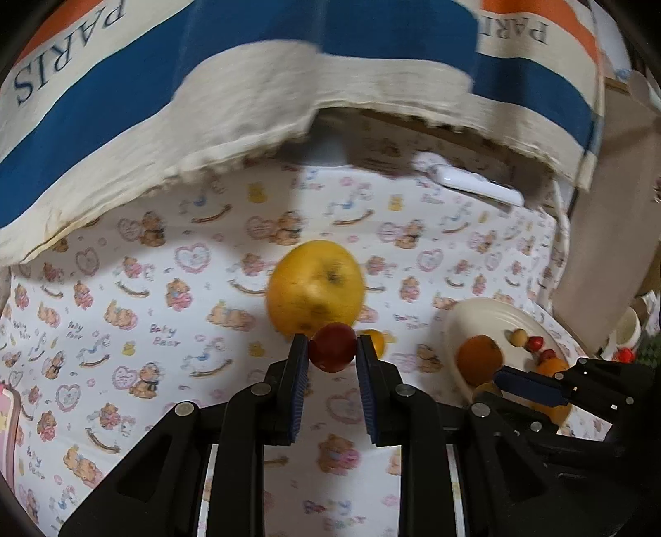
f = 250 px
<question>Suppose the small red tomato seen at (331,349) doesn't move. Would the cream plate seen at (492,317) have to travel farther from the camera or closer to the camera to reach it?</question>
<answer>closer</answer>
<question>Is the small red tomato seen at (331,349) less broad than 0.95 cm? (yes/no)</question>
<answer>no</answer>
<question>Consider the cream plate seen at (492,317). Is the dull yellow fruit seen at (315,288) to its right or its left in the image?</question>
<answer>left</answer>
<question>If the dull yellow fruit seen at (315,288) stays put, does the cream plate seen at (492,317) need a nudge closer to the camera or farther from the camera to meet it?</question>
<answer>closer</answer>
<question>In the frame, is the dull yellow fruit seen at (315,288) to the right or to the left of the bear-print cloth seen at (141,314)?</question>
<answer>right</answer>
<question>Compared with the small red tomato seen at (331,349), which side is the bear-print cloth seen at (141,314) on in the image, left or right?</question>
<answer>left</answer>
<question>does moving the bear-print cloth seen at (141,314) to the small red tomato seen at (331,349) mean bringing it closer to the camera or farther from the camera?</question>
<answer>closer</answer>
